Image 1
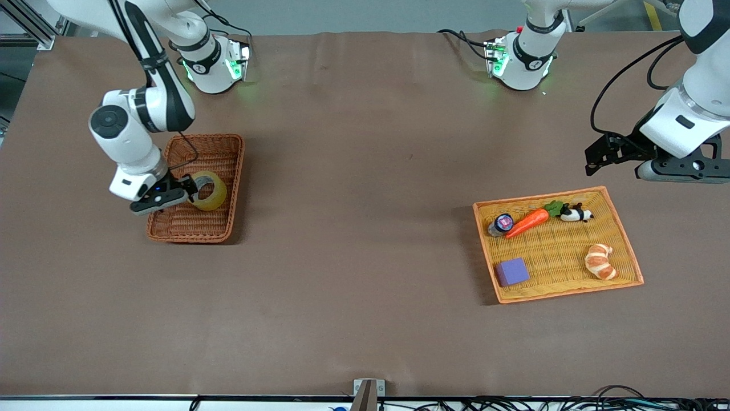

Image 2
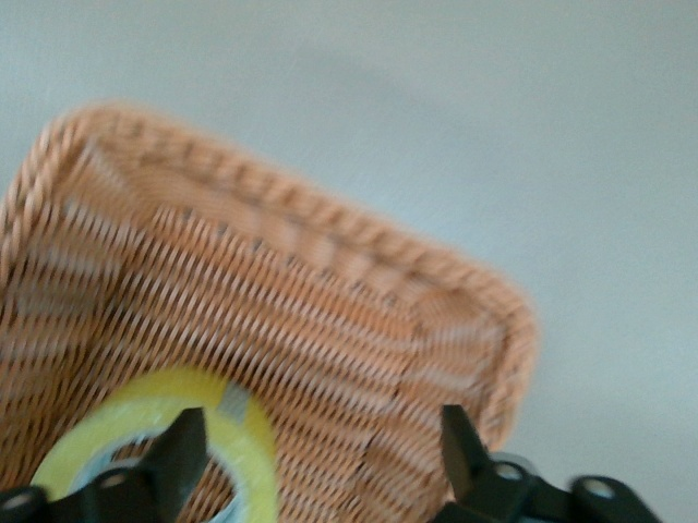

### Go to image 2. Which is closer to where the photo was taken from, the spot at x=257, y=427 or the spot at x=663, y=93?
The spot at x=257, y=427

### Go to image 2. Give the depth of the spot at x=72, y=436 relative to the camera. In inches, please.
7.1 inches

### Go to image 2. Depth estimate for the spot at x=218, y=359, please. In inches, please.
9.4 inches

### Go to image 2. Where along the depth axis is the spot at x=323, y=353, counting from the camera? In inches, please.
9.7 inches

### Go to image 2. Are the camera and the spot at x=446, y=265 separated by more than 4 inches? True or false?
True

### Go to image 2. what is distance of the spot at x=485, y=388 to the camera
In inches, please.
8.1 inches

